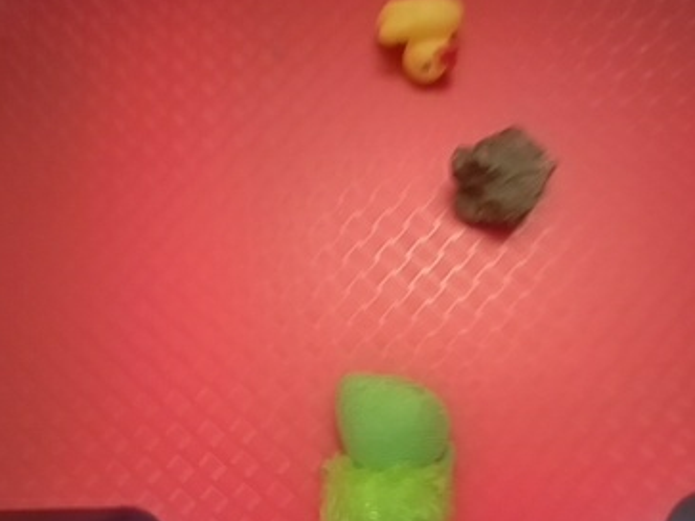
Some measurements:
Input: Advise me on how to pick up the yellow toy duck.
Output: Close the gripper gently around its body so it isn't squashed or knocked away.
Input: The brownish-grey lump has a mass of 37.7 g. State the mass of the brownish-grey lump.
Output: The brownish-grey lump has a mass of 37.7 g.
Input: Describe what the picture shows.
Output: A small yellow toy duck, a rough brownish-grey lump and a green object with a fuzzy lime-green part lie on a red textured surface.
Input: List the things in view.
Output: Yellow toy duck, brownish-grey lump, green object with a fuzzy part, red textured surface
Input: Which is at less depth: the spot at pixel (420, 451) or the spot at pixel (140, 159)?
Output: spot at pixel (420, 451)
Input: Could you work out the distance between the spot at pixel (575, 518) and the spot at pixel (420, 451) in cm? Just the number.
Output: 7.0
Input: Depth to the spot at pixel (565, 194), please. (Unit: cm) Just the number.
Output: 23.9
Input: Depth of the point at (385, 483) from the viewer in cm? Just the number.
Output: 18.8
